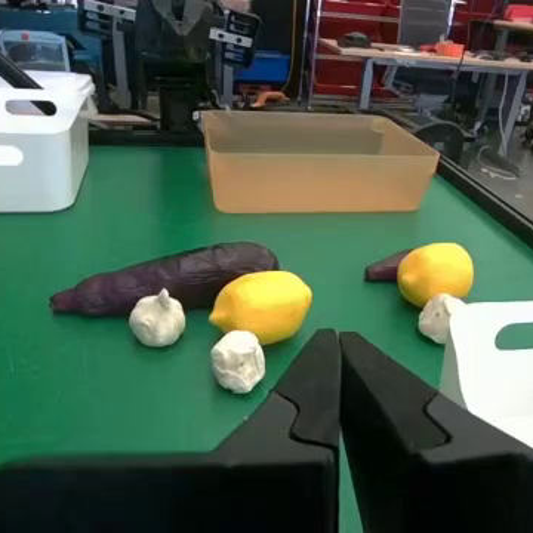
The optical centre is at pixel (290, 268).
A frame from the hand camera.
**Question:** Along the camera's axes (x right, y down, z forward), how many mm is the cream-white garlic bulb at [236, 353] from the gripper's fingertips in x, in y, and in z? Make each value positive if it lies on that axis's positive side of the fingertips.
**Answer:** (-44, 30, 167)

